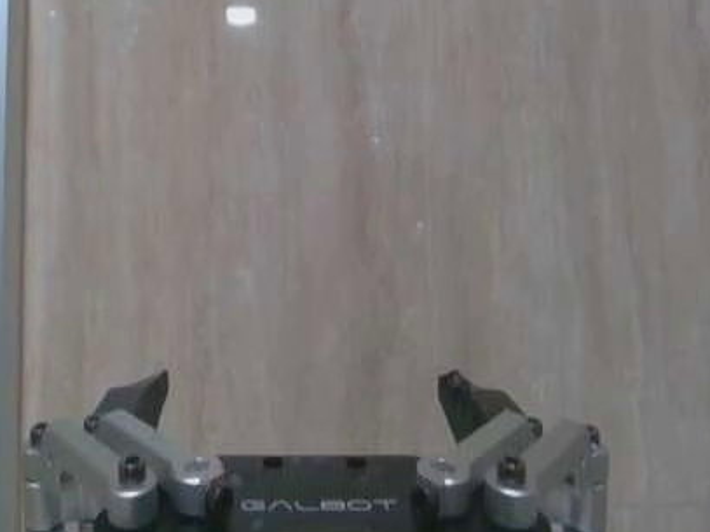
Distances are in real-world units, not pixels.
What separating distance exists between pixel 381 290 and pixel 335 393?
0.313 ft

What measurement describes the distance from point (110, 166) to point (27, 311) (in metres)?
0.144

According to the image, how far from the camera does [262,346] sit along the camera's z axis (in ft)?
1.963

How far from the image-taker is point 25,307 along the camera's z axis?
0.552 metres

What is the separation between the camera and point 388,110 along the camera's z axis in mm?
640

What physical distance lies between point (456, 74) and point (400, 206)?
13.5 cm

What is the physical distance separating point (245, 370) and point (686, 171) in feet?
1.715

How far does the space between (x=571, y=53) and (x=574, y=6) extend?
0.147 ft

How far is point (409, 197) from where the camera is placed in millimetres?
635

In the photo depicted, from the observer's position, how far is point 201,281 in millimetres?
595

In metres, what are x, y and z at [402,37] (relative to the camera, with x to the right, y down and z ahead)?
(0.052, -0.196, 0.650)

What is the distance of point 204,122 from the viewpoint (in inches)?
24.03

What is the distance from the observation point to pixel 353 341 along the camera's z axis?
612 mm

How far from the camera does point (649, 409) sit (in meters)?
0.652

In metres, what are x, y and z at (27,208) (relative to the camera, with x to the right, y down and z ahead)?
(-0.346, -0.044, 0.553)

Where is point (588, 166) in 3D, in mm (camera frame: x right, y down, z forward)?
(259, -84, 666)

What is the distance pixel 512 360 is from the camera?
634 millimetres

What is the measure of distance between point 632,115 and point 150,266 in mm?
557
